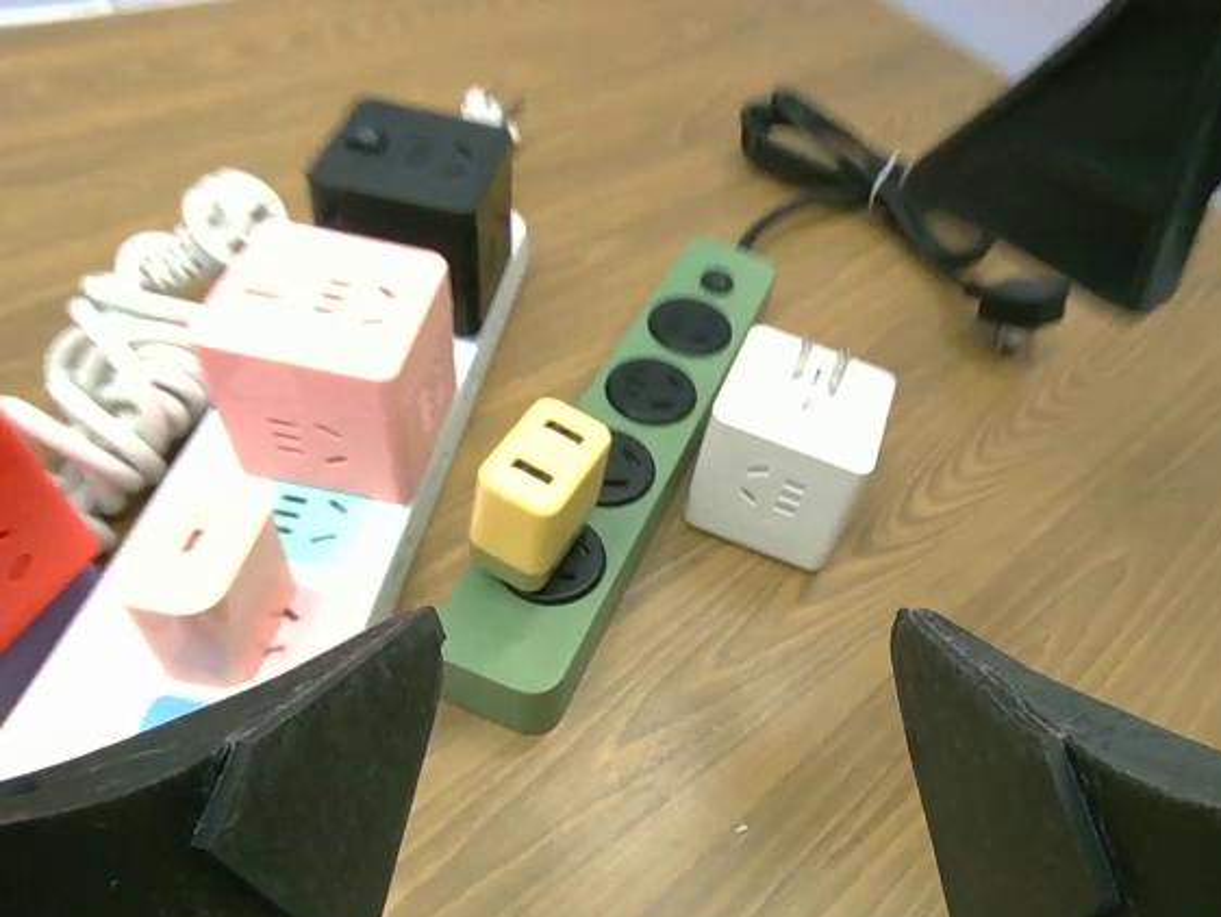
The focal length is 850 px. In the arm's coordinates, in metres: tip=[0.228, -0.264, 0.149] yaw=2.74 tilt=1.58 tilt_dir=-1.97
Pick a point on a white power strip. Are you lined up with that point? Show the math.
White power strip: at (103, 689)
Where the gripper would land if lowered vertically: (604, 877)
Offset right in the image ~ -0.143 m
Offset up in the image ~ 0.032 m
Image right, in the arm's axes = (cos(yaw), sin(yaw)) = (cos(2.74), sin(2.74)) = (-0.920, 0.391)
Image up, in the arm's axes = (-sin(yaw), cos(yaw)) = (-0.391, -0.920)
Move = offset right * image right + offset up * image up = -0.143 * (-0.920, 0.391) + 0.032 * (-0.391, -0.920) = (0.119, -0.085) m
Goal = tip + move = (0.228, -0.264) + (0.119, -0.085) = (0.347, -0.349) m
Length of the move = sqrt(0.119**2 + (-0.085)**2) = 0.146 m
Lined up (within 0.02 m)? 0.146 >= 0.02, so no
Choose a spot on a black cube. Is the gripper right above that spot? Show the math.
Black cube: at (407, 174)
Where the gripper would land if lowered vertically: (604, 877)
Offset right in the image ~ -0.091 m
Offset up in the image ~ 0.202 m
Image right, in the arm's axes = (cos(yaw), sin(yaw)) = (cos(2.74), sin(2.74)) = (-0.920, 0.391)
Image up, in the arm's axes = (-sin(yaw), cos(yaw)) = (-0.391, -0.920)
Move = offset right * image right + offset up * image up = -0.091 * (-0.920, 0.391) + 0.202 * (-0.391, -0.920) = (0.005, -0.221) m
Goal = tip + move = (0.228, -0.264) + (0.005, -0.221) = (0.233, -0.485) m
Length of the move = sqrt(0.005**2 + (-0.221)**2) = 0.221 m
Lined up (within 0.02 m)? 0.221 >= 0.02, so no
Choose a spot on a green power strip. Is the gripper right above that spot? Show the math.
Green power strip: at (518, 650)
Where the gripper would land if lowered vertically: (604, 877)
Offset right in the image ~ -0.034 m
Offset up in the image ~ 0.059 m
Image right, in the arm's axes = (cos(yaw), sin(yaw)) = (cos(2.74), sin(2.74)) = (-0.920, 0.391)
Image up, in the arm's axes = (-sin(yaw), cos(yaw)) = (-0.391, -0.920)
Move = offset right * image right + offset up * image up = -0.034 * (-0.920, 0.391) + 0.059 * (-0.391, -0.920) = (0.008, -0.068) m
Goal = tip + move = (0.228, -0.264) + (0.008, -0.068) = (0.236, -0.332) m
Length of the move = sqrt(0.008**2 + (-0.068)**2) = 0.068 m
Lined up (within 0.02 m)? 0.068 >= 0.02, so no
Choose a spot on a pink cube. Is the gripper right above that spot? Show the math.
Pink cube: at (326, 327)
Where the gripper would land if lowered vertically: (604, 877)
Offset right in the image ~ -0.097 m
Offset up in the image ~ 0.122 m
Image right, in the arm's axes = (cos(yaw), sin(yaw)) = (cos(2.74), sin(2.74)) = (-0.920, 0.391)
Image up, in the arm's axes = (-sin(yaw), cos(yaw)) = (-0.391, -0.920)
Move = offset right * image right + offset up * image up = -0.097 * (-0.920, 0.391) + 0.122 * (-0.391, -0.920) = (0.042, -0.150) m
Goal = tip + move = (0.228, -0.264) + (0.042, -0.150) = (0.270, -0.414) m
Length of the move = sqrt(0.042**2 + (-0.150)**2) = 0.156 m
Lined up (within 0.02 m)? 0.156 >= 0.02, so no
